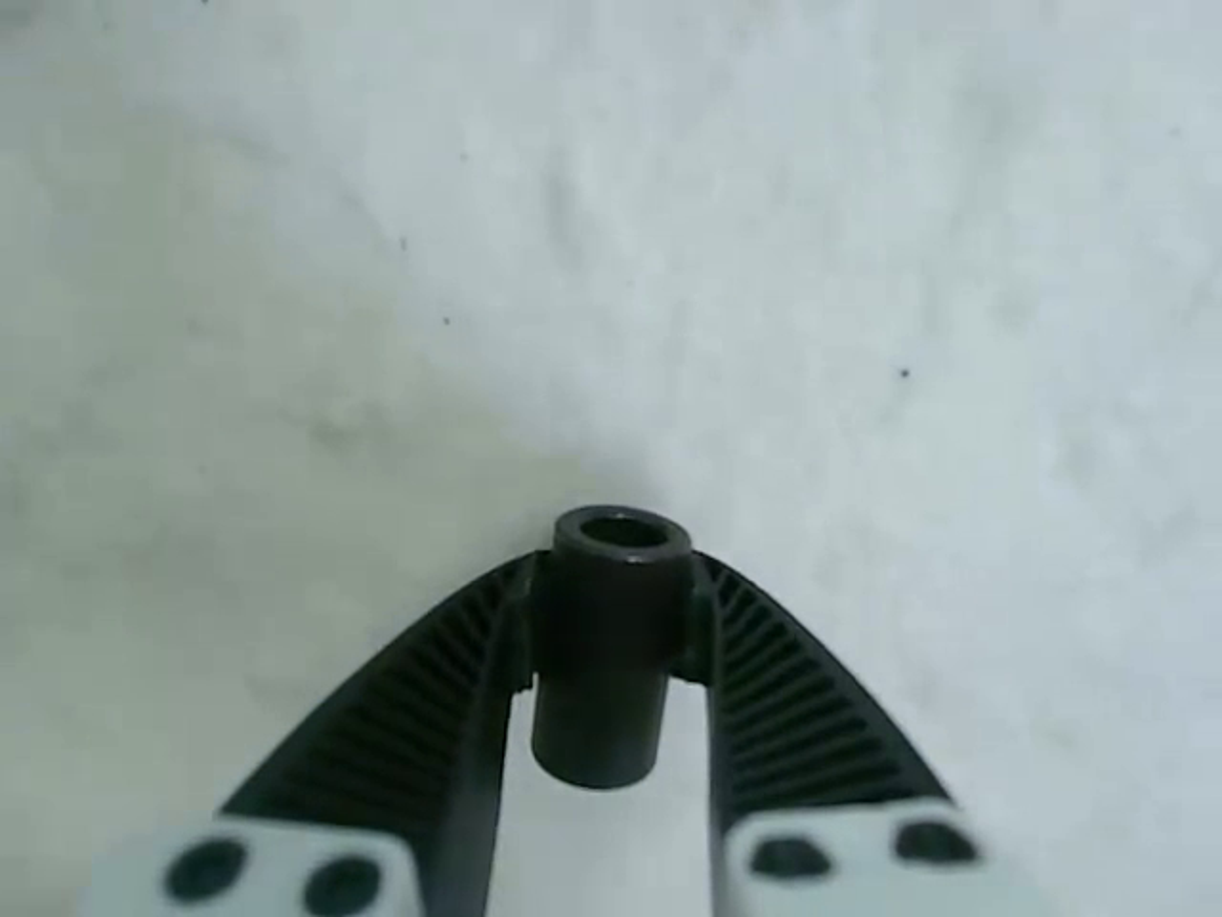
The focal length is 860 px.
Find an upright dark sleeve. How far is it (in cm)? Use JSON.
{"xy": [608, 669], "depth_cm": 11.4}
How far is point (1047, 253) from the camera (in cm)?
12.1
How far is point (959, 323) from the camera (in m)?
0.123
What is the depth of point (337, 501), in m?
0.129
